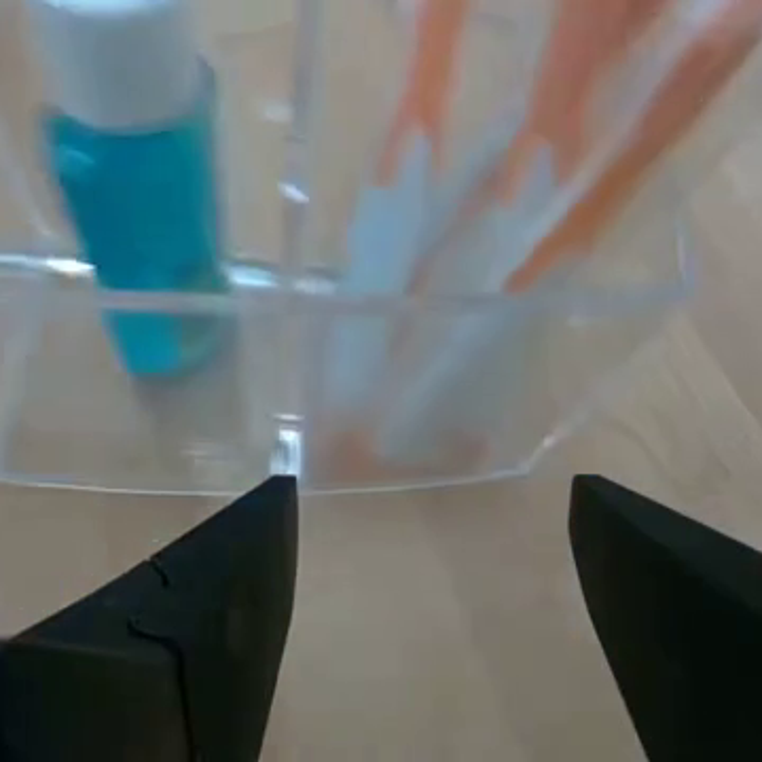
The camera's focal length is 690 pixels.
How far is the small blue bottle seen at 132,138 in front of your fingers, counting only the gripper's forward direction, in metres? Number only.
0.026
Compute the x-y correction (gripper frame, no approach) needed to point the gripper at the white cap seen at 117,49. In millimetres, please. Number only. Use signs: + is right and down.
-49, -67
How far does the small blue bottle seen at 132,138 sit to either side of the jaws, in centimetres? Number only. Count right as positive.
-5.0
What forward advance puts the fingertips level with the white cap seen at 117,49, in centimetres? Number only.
1.9
